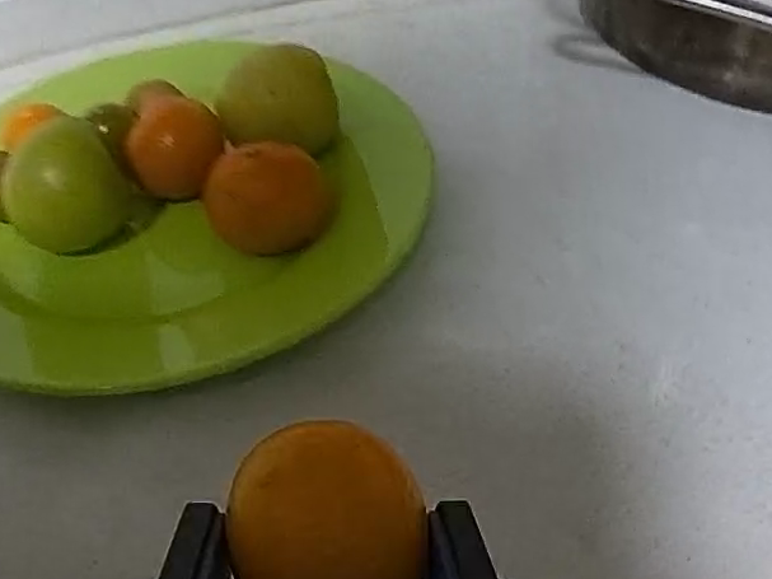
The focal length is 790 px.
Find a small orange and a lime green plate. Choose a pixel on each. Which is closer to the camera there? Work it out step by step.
Small orange: at (324, 503), depth: about 10.7 cm
Lime green plate: at (169, 307), depth: about 26.7 cm
Comparison: 10.7 < 26.7
Closer: small orange
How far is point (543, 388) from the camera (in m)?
0.240
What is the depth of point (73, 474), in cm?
22.6
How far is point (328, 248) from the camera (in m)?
0.271
